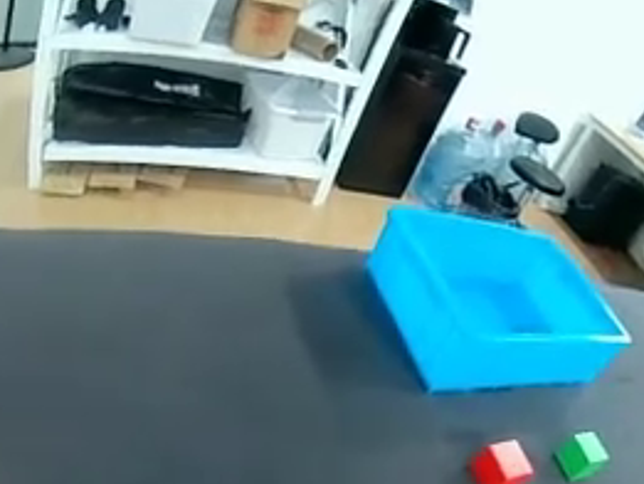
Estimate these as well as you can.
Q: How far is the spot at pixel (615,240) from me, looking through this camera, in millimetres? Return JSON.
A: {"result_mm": 2869}
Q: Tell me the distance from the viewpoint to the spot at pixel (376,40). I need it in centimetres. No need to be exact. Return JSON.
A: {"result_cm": 177}
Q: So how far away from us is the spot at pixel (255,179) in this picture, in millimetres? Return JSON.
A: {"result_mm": 2117}
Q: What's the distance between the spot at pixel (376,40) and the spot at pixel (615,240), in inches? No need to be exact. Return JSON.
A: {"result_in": 81}
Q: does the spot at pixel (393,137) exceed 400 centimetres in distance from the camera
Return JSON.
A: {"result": false}
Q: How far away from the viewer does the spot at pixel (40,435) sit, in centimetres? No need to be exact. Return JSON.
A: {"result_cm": 26}
